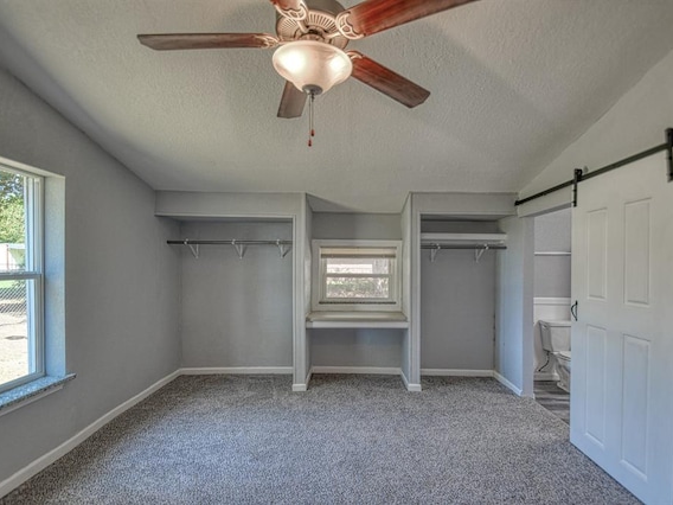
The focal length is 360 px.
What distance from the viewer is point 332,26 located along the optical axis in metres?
1.25

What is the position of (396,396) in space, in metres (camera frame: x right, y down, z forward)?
(0.60, 1.44, 3.59)

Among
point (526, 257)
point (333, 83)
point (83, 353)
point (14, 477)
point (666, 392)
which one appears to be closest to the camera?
point (333, 83)

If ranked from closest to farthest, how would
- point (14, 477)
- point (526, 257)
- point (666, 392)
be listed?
1. point (666, 392)
2. point (14, 477)
3. point (526, 257)

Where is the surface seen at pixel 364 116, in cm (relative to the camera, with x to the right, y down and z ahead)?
(20, -96, 254)

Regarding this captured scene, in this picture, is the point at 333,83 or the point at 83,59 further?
the point at 83,59

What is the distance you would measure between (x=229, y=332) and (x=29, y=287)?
7.07ft

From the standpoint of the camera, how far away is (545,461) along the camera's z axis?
2.38 meters

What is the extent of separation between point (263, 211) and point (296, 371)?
5.59 ft

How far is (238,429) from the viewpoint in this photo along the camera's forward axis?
9.58 ft

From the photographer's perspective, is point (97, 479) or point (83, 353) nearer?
point (97, 479)

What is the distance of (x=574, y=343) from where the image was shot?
2.60 metres

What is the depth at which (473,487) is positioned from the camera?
6.96 ft

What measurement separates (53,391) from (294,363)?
6.35ft

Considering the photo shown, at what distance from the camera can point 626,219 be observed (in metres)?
2.10

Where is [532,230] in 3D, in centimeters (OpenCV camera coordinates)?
(198, -22, 356)

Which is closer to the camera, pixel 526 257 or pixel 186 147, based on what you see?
pixel 186 147

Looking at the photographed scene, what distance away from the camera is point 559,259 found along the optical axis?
169 inches

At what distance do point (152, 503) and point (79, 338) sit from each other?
1345 millimetres

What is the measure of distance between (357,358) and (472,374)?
4.54 ft

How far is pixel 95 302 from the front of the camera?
2927mm

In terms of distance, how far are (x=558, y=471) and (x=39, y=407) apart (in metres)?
3.37

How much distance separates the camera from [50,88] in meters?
2.32
